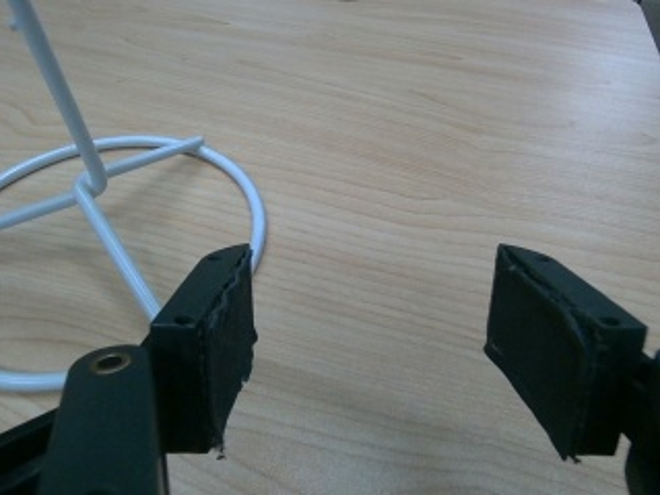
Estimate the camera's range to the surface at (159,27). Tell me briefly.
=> I'd estimate 0.330 m.
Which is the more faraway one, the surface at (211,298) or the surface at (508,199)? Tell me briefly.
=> The surface at (508,199) is the farther one.
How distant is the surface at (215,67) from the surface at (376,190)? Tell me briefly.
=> Somewhere around 0.155 m.
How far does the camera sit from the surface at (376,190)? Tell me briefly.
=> It's 0.210 m away.
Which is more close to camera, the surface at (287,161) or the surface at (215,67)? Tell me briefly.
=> The surface at (287,161).
